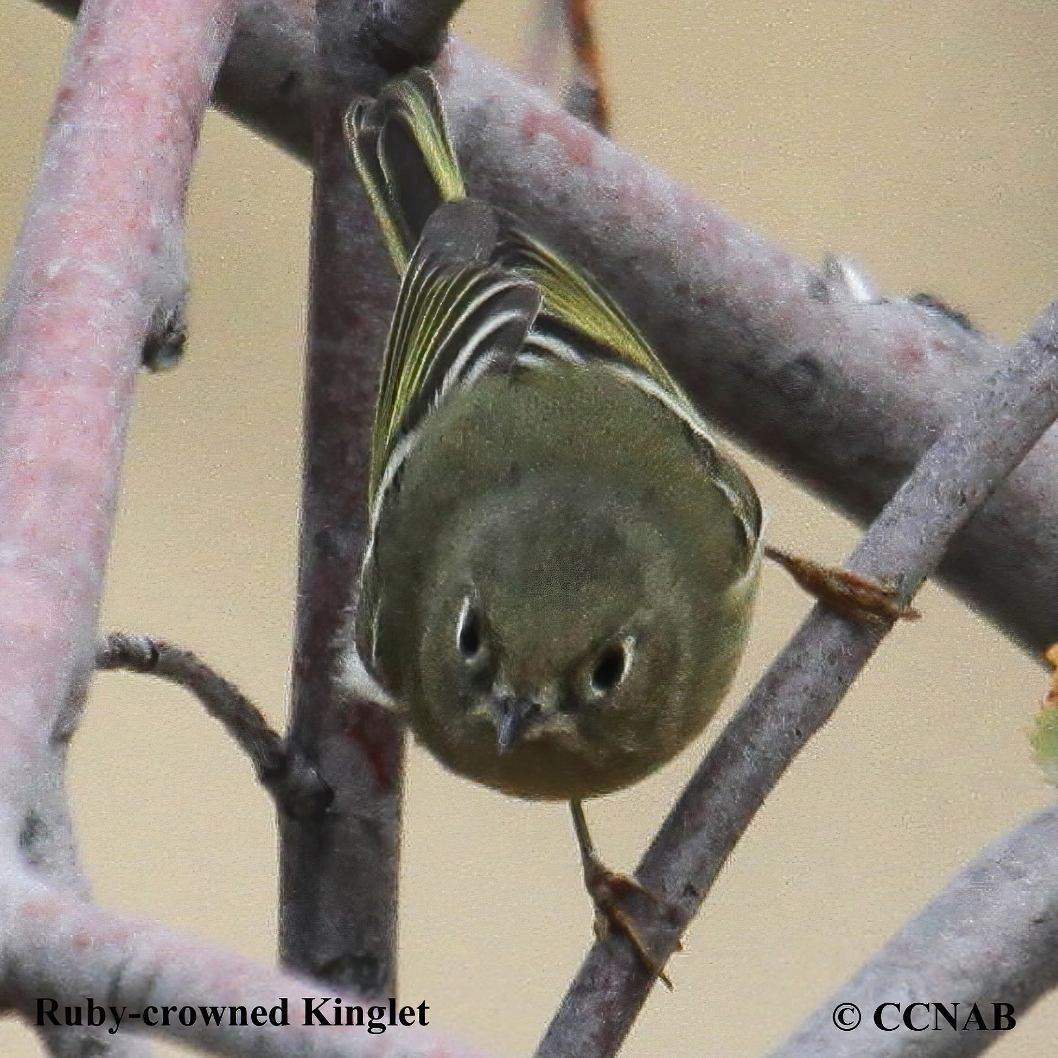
the depth at pixel (709, 479)? In millimetres, please. No need to be exact. Answer: 349 mm
i need the depth for pixel (705, 605)
In millimetres, please. No need to be exact. Answer: 337 mm
I need to know if the bird is closer than 530 mm to the camera. Answer: Yes
What's the camera's distance to pixel (594, 203)? In millimetres, please. No need to be exact. Answer: 347 mm
Looking at this photo, what's the depth of pixel (46, 417)? In millimetres, please. No need to be exact. Answer: 245 mm
